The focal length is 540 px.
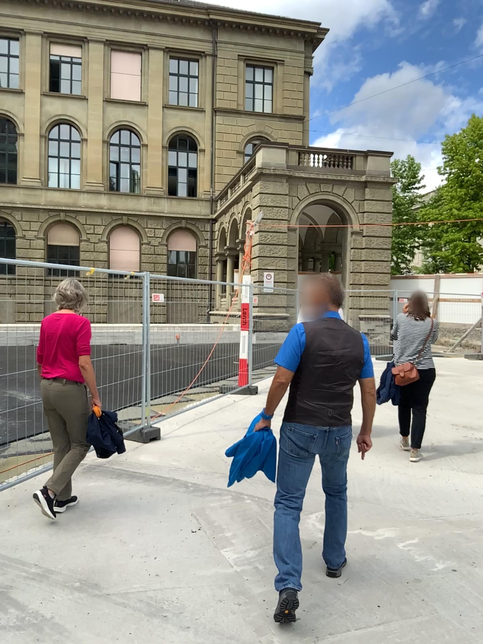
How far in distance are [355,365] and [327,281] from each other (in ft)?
1.57

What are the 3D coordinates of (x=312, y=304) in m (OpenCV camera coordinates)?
(0.38, -0.09, 2.93)

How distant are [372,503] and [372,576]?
1.13 meters

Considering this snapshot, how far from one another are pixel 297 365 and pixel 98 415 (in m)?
1.89

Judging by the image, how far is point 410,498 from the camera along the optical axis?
4.27 m

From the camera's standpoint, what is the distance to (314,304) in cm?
293

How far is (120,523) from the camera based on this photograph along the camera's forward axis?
387cm

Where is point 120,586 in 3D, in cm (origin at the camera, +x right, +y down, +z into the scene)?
(-69, 150, 303)

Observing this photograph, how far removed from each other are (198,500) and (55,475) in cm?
111

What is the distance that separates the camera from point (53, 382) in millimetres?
4016

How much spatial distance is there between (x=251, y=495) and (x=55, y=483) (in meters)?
1.52

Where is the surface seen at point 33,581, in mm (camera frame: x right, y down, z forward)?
(-1209, 1504, 3098)

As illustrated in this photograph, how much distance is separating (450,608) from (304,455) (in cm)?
107

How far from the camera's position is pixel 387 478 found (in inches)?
187

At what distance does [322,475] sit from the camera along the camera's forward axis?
9.77ft

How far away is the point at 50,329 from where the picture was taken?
13.1 feet

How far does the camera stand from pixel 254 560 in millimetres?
3295

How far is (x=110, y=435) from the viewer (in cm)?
402
